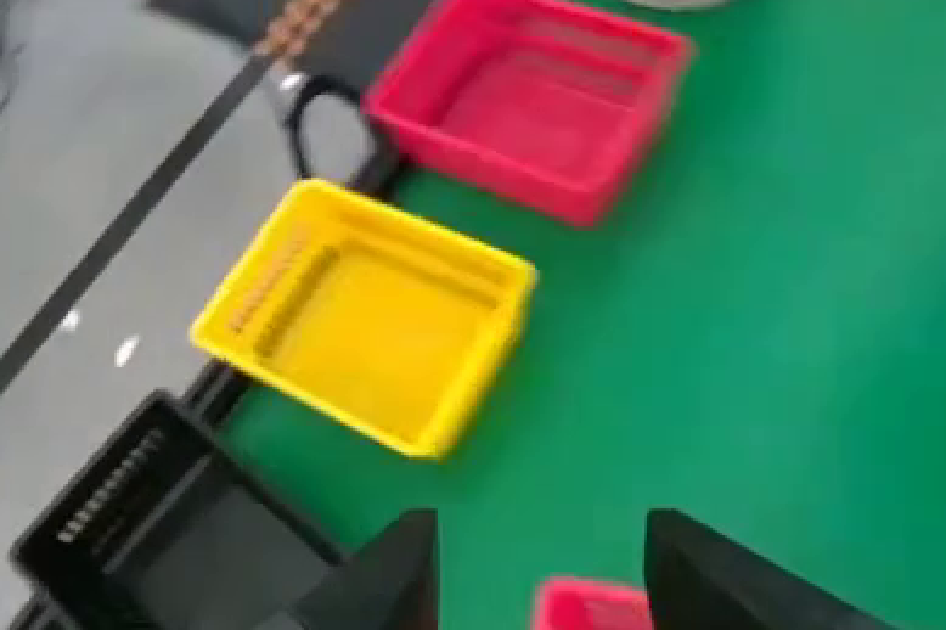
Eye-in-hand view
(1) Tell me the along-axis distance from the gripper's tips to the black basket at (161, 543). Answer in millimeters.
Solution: 276 millimeters
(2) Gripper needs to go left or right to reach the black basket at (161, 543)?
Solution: Left
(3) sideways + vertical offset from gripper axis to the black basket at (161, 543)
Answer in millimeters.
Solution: Left by 185 millimeters, then down by 160 millimeters
